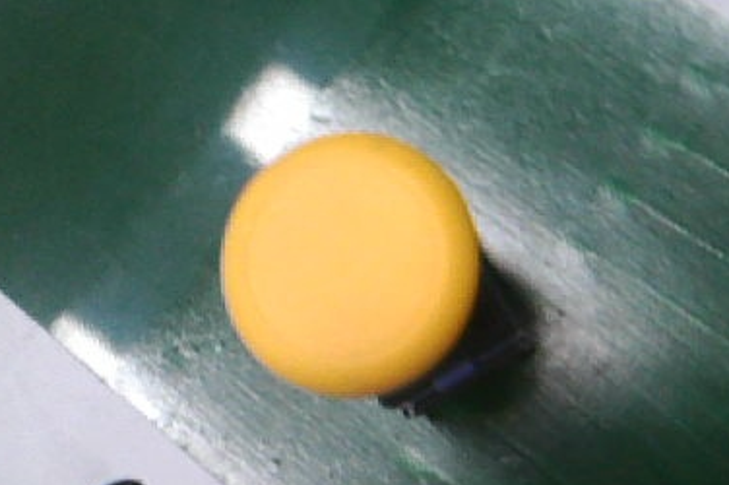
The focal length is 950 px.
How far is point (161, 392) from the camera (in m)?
0.217
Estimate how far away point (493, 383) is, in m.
0.209
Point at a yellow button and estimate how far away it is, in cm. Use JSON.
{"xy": [349, 241], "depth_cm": 12.9}
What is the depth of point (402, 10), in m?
0.222
